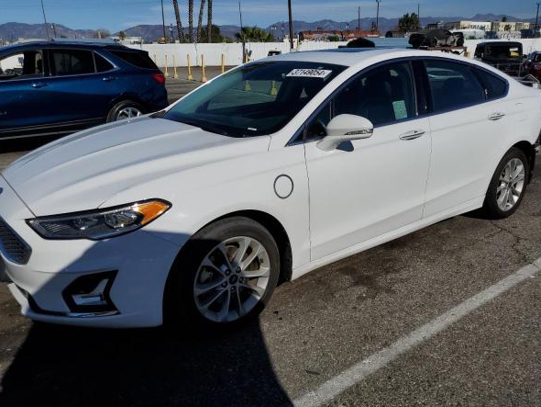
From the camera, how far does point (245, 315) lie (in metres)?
2.90

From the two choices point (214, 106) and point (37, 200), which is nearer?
point (37, 200)

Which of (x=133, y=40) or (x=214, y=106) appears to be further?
(x=133, y=40)

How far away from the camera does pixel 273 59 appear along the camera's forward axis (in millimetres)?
4015

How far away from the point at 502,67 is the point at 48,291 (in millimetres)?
22914

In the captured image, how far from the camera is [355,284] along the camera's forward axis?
344 centimetres

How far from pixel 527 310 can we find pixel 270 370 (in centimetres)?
174

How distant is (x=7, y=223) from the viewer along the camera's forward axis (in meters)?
2.48

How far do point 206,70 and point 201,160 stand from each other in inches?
1296

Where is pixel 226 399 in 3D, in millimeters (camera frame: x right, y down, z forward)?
(-216, 948, 2347)

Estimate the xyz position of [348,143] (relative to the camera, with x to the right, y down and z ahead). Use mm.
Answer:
(508, -386, 3108)

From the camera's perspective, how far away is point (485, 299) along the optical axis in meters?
3.22

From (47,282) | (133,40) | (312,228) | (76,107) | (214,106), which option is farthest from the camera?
(133,40)

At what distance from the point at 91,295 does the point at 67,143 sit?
54.3 inches

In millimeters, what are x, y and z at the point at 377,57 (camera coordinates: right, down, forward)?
(779, -1063, 3494)

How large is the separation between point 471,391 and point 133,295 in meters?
1.73

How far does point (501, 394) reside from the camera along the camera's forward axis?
2334 mm

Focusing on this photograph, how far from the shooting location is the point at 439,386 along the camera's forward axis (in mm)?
2403

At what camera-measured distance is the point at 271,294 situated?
120 inches

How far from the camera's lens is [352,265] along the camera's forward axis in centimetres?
373

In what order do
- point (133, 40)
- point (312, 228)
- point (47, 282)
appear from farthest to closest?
point (133, 40) → point (312, 228) → point (47, 282)

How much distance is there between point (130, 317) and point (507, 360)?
2.00 m

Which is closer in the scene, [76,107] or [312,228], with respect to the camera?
[312,228]
